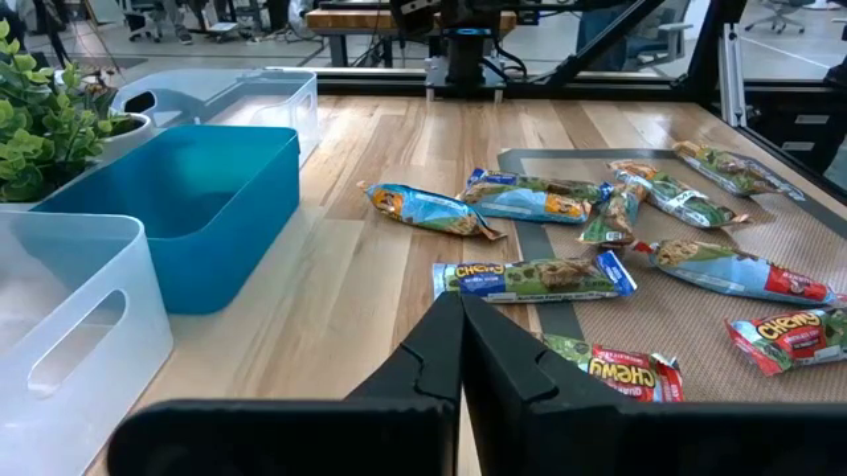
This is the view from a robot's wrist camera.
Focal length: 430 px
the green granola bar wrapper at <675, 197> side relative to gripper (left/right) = right
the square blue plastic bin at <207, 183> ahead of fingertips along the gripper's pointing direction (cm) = 32
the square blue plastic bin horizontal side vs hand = left
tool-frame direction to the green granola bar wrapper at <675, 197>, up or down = down
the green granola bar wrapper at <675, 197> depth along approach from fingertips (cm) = 29
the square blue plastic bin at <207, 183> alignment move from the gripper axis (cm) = 23 to the left / 3 down
